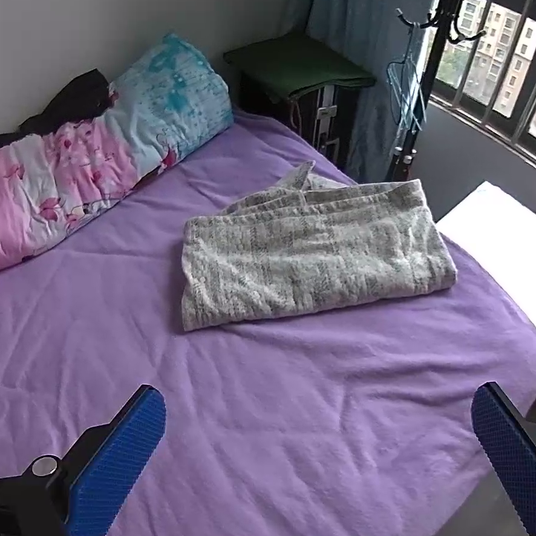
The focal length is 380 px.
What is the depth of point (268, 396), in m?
0.638
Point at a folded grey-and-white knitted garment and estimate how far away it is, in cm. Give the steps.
Location: (316, 258)
Opposite edges: (181, 261), (432, 218)
Size in the image = √((432 - 181)² + (261 - 218)²) = 255 px
True size ≈ 56.0 cm
Distance from the camera = focal length × true size / size in the image = 380 × 56.0 / 255 = 83.5 cm
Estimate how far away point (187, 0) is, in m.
0.957
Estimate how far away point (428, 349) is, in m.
0.694
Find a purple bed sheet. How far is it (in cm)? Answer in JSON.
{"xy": [261, 440], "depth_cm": 58.6}
